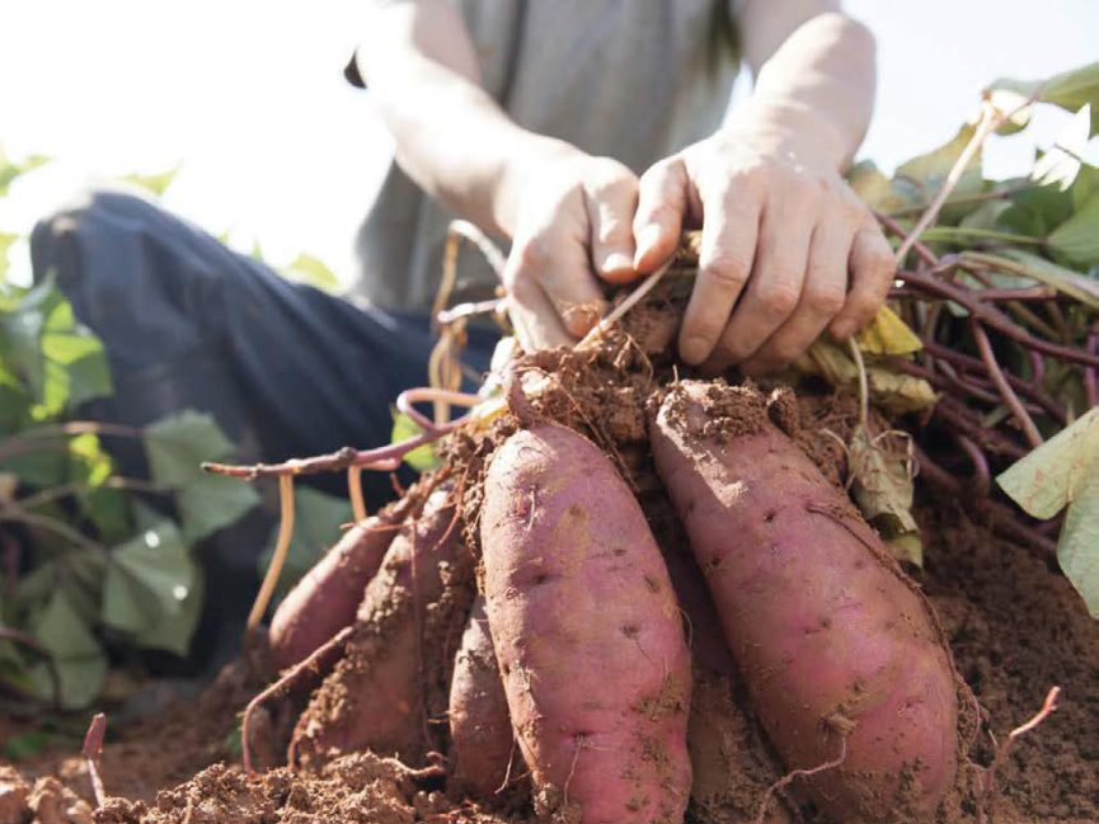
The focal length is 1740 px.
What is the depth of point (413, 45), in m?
1.162
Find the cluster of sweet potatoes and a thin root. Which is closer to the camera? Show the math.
Cluster of sweet potatoes: at (619, 631), depth ≈ 68.9 cm
Thin root: at (277, 552), depth ≈ 85.5 cm
Depths: 68.9 < 85.5
Closer to the camera: cluster of sweet potatoes
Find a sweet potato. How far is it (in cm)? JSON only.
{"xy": [590, 644], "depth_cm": 68.7}
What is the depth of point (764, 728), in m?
0.716
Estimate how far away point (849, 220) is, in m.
0.782
